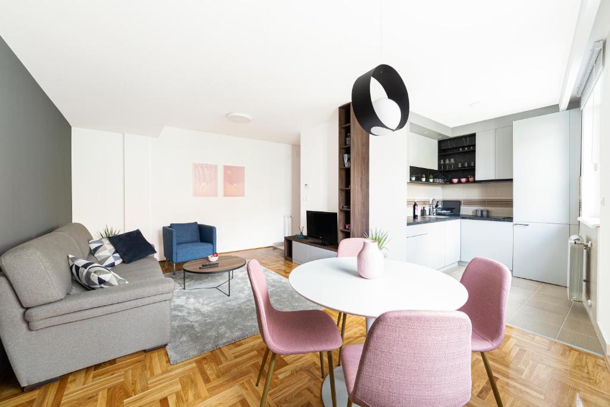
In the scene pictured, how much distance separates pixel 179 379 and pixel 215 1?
8.39 ft

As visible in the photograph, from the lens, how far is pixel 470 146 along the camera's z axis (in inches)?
187

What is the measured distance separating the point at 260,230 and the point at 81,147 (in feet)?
11.8

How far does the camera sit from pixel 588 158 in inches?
120

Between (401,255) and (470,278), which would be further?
(401,255)

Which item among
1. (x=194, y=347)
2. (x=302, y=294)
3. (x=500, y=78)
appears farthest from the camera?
(x=500, y=78)

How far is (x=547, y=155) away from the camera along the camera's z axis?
3498mm

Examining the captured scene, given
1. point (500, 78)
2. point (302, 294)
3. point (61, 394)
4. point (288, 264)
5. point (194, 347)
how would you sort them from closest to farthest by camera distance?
point (302, 294)
point (61, 394)
point (194, 347)
point (500, 78)
point (288, 264)

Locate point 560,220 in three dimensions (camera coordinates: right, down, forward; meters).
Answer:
(3.35, 0.22, 3.39)

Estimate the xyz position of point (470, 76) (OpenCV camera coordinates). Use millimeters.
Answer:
(1841, -1408, 2869)

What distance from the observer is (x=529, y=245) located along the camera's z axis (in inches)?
144

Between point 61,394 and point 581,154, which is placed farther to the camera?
point 581,154

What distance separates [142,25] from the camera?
6.41ft

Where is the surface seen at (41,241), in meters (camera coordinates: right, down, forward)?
(-2.01, 0.29, 1.98)

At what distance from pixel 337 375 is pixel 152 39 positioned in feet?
9.59

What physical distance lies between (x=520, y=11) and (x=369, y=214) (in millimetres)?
2353

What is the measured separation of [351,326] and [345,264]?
959 mm

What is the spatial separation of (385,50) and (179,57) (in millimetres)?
1896

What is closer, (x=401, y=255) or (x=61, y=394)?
(x=61, y=394)

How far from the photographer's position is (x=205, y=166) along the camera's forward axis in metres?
5.30

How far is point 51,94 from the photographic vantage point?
302cm

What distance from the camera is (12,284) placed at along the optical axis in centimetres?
158

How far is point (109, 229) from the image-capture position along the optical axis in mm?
4570
